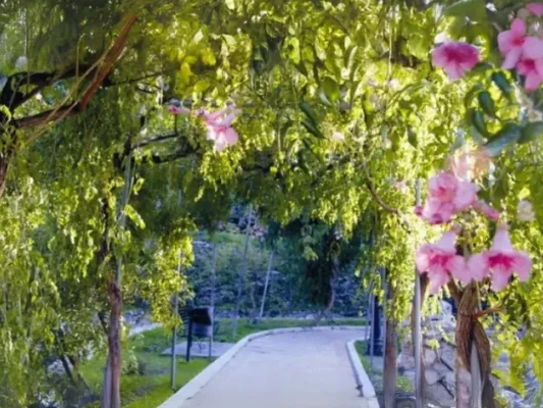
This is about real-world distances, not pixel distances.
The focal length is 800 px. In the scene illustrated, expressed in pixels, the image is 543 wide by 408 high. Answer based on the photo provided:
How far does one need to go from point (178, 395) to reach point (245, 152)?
11.9 ft

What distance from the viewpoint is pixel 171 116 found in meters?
5.50

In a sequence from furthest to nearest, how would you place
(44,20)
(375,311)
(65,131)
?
(375,311)
(65,131)
(44,20)

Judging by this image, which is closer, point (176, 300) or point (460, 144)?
point (460, 144)

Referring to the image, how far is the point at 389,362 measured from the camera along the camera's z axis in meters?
7.48

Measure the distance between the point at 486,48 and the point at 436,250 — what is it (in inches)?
10.2

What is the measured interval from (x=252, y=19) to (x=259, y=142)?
2490 mm

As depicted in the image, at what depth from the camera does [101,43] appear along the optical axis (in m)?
2.27

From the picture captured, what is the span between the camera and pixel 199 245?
753 inches

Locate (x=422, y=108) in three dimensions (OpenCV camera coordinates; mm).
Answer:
(393, -248, 2075)

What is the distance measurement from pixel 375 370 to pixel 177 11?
10140 mm

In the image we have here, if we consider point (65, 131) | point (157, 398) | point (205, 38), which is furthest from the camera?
point (157, 398)

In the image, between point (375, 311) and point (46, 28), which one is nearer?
point (46, 28)

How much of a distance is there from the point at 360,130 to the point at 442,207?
2.31 meters

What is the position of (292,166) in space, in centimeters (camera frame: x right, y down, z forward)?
(16, -28, 605)

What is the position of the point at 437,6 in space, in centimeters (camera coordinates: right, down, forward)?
(30, -35, 142)

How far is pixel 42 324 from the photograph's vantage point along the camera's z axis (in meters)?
4.81

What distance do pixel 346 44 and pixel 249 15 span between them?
8.8 inches

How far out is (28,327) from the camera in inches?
184

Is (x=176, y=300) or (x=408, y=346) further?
(x=408, y=346)

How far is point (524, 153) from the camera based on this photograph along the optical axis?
181cm

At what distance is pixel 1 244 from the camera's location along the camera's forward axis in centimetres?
394

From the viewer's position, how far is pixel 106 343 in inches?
293
